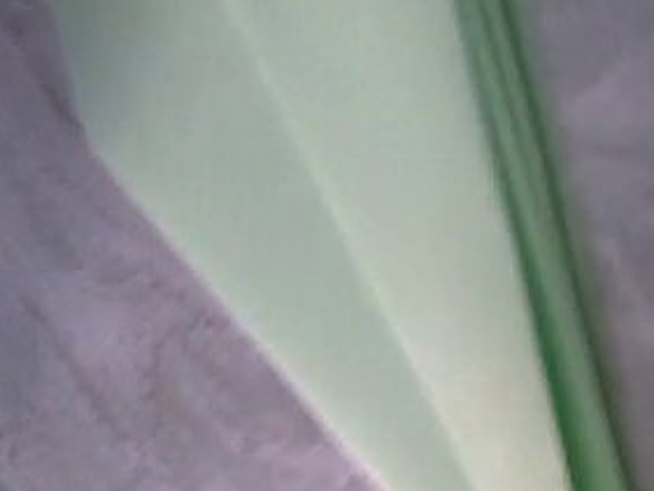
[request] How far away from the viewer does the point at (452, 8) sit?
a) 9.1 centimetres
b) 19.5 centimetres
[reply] a
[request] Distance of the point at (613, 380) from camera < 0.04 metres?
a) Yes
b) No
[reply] b
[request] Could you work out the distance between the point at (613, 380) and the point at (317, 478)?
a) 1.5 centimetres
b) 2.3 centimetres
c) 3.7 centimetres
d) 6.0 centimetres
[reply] d
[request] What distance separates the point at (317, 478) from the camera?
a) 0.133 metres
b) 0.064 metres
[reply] a
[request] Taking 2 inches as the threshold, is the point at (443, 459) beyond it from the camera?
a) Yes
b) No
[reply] a
